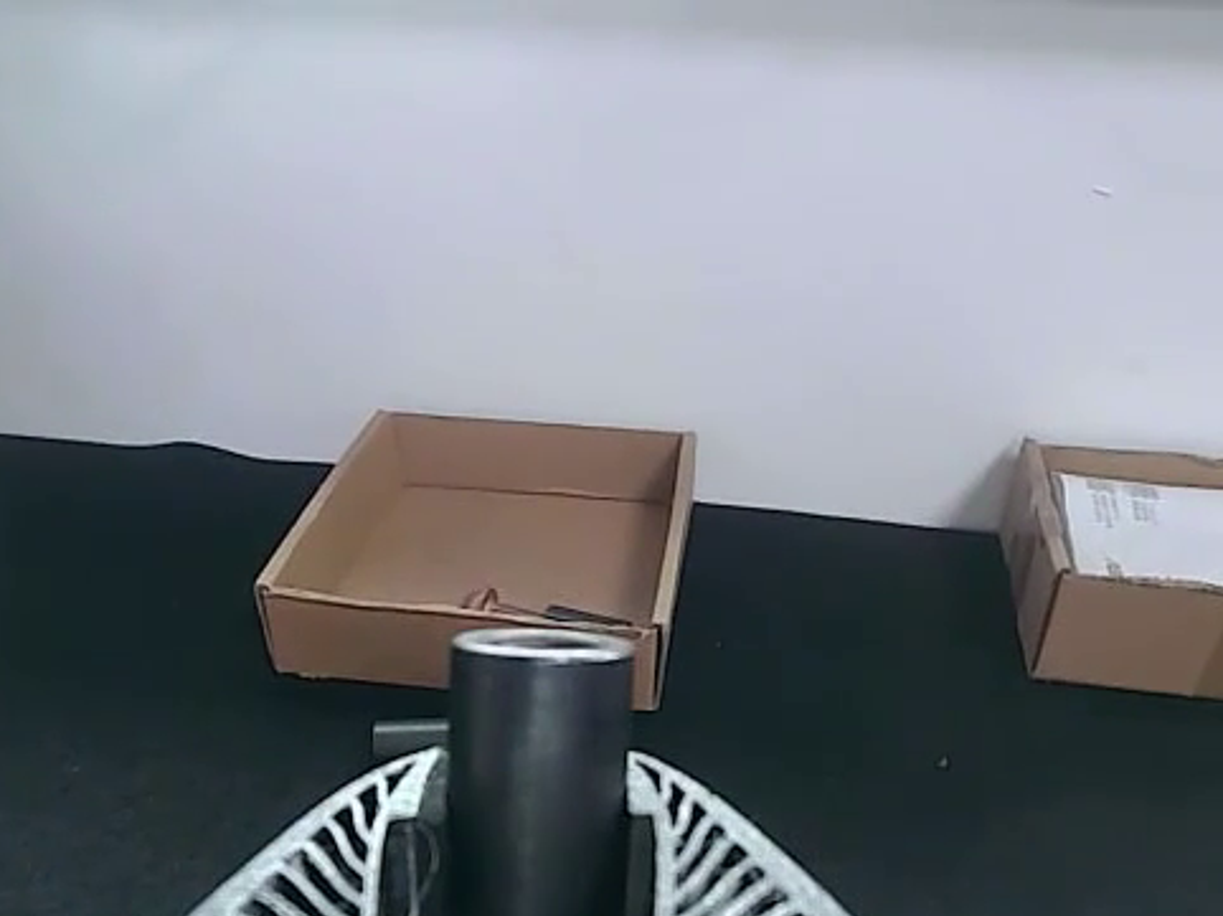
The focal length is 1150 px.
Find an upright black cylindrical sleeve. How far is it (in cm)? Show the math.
Pixel: (536, 838)
Edge pixels: (447, 818), (628, 823)
Size in pixels = √((628 - 447)² + (823 - 818)²) = 181 px
True size ≈ 1.9 cm
Depth = focal length × true size / size in pixels = 1150 × 1.9 / 181 = 12.1 cm
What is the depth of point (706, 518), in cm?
59.7
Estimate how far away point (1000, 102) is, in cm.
45.6
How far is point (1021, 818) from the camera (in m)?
0.409
